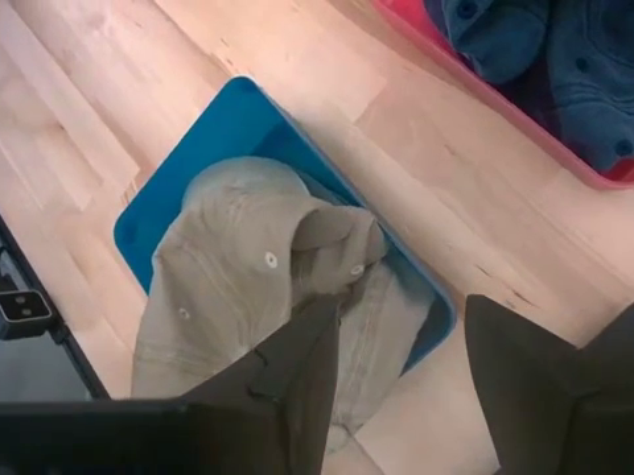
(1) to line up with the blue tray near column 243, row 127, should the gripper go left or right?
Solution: Left.
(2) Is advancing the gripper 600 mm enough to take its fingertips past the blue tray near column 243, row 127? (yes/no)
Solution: Yes.
